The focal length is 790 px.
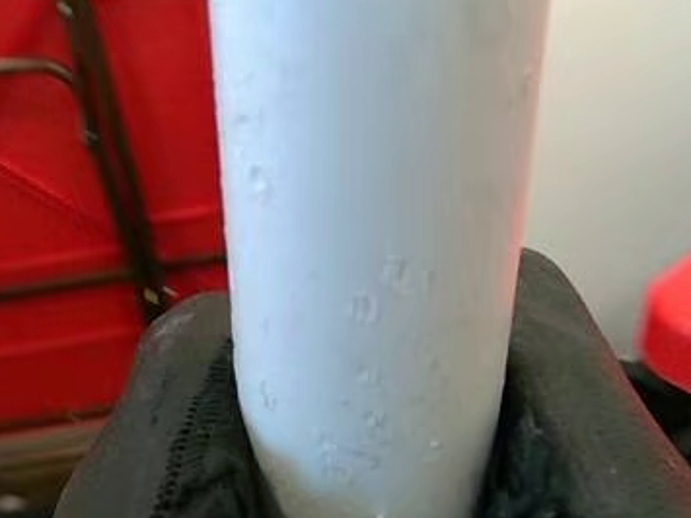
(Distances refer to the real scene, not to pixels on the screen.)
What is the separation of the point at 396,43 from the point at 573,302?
0.034m

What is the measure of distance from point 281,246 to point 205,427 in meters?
0.017

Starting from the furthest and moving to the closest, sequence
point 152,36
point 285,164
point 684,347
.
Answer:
point 152,36
point 684,347
point 285,164

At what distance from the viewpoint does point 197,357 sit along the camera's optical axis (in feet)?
0.236

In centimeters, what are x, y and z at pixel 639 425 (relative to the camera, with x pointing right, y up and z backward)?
(2.3, -1.3, -6.7)

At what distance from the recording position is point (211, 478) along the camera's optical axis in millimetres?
61

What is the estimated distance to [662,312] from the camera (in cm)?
35.0

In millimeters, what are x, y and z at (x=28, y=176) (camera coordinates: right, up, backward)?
(-363, 94, -867)

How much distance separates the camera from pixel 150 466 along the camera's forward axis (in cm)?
6.2

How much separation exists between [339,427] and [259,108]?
26 millimetres

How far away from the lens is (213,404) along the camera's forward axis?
0.068 meters

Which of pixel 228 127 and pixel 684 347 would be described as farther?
pixel 684 347

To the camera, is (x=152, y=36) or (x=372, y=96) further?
(x=152, y=36)

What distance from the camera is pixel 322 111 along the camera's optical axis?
0.204 feet

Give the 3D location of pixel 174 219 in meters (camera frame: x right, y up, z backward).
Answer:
(-0.204, 0.048, -0.924)

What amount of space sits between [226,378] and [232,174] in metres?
0.020

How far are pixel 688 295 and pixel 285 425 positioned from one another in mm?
328

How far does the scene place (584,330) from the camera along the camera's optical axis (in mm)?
78

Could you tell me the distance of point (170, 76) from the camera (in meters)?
0.845

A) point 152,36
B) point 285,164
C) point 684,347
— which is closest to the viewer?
point 285,164

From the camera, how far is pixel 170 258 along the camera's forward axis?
939 mm

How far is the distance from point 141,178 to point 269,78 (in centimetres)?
84.2

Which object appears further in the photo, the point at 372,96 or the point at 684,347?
the point at 684,347
